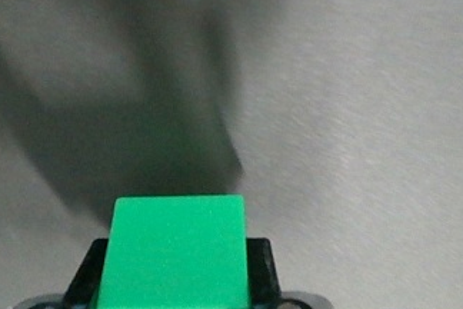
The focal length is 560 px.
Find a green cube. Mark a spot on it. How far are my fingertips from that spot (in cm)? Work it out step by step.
Where the fingertips would meet: at (182, 294), depth: about 16.4 cm
Green cube: at (177, 279), depth: about 13.2 cm
Forward = object depth - fingertip depth = 13.2 - 16.4 = -3.2 cm
Right of the fingertips: about 0.1 cm
Down from the fingertips: about -1.6 cm
Total distance = sqrt(forward^2 + right^2 + down^2) = sqrt((-3.2)^2 + 0.1^2 + (-1.6)^2) = 3.6 cm
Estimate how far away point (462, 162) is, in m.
0.156
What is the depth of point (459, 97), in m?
0.142
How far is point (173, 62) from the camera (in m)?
0.131
